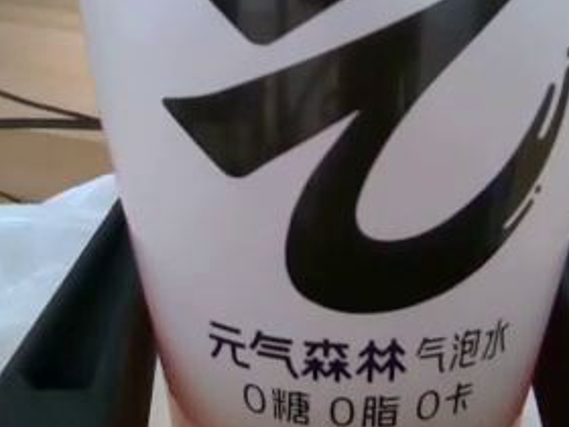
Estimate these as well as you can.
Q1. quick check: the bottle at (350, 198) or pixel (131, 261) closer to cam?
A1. The bottle at (350, 198)

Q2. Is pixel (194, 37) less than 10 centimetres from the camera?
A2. Yes

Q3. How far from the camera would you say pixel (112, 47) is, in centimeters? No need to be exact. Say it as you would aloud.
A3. Seven centimetres

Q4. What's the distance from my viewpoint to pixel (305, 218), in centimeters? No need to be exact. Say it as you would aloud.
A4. Seven centimetres

